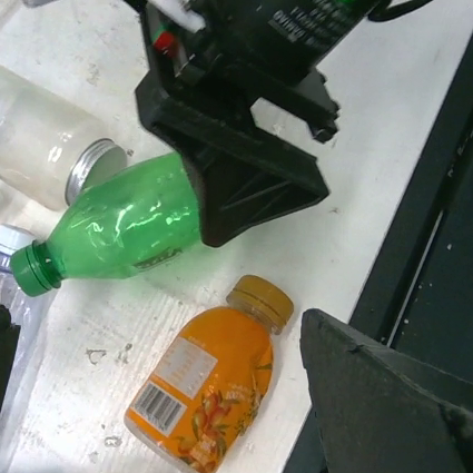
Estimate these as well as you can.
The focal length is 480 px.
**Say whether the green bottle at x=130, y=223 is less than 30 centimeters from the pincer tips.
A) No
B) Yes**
B) Yes

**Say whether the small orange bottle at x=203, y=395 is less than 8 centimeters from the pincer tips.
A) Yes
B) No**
B) No

